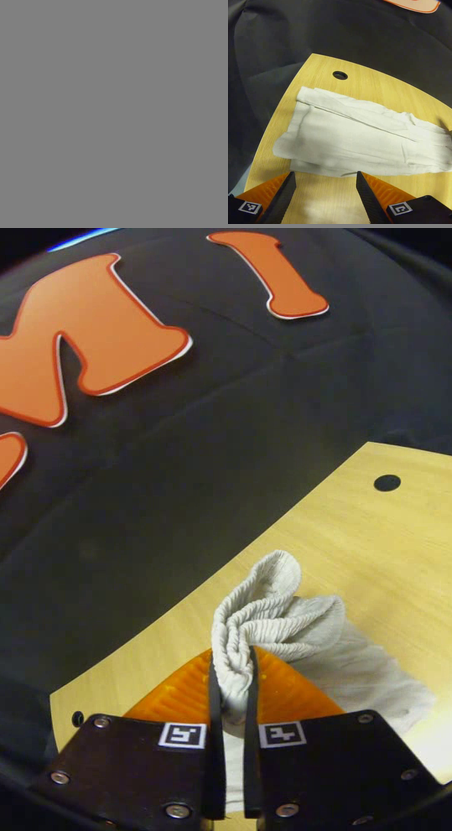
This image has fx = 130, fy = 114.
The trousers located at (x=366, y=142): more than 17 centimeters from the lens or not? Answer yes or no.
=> Yes
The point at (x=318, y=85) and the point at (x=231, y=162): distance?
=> About 53.8 centimeters.
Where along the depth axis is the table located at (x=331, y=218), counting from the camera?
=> Somewhere near 15.8 centimeters.
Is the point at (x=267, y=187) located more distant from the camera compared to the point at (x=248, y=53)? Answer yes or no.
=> No
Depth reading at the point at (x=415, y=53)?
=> 41.1 centimeters from the camera.
